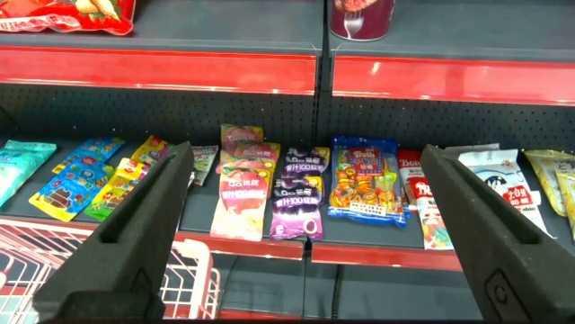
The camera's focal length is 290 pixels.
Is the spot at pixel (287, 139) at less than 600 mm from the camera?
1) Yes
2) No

2) No

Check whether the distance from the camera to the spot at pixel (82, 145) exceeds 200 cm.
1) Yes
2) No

2) No

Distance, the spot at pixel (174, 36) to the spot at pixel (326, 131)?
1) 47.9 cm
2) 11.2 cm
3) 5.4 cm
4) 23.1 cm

1) 47.9 cm

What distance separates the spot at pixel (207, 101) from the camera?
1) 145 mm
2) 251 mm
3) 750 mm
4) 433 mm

3) 750 mm

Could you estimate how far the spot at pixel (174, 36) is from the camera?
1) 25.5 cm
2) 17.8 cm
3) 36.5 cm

3) 36.5 cm

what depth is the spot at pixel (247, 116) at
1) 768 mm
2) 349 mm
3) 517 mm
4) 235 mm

1) 768 mm

